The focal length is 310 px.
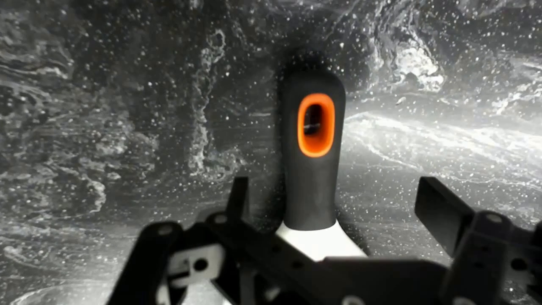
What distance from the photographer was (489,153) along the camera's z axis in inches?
9.15

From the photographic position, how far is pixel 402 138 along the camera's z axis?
0.717 ft

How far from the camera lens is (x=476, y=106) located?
21.0 centimetres

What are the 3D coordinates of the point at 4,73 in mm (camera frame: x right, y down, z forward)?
(-149, -44, 172)

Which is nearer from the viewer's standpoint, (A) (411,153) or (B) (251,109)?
(B) (251,109)

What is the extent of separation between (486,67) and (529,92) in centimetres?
4.2

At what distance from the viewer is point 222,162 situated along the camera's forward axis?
0.22 m

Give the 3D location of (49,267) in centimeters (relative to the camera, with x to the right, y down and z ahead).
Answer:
(-18.5, 9.5, 25.7)

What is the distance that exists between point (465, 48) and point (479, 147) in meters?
0.08

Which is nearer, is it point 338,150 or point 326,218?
point 338,150

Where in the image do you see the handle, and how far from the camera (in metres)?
(313, 191), 0.198 metres

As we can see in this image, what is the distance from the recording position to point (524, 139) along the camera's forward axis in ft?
0.75

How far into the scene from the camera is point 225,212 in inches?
4.68

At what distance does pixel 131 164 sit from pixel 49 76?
0.07 metres

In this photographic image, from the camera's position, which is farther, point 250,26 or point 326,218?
point 326,218

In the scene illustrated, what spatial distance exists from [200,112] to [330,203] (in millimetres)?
104

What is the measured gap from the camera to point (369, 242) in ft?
0.90

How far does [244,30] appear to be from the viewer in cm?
17.1
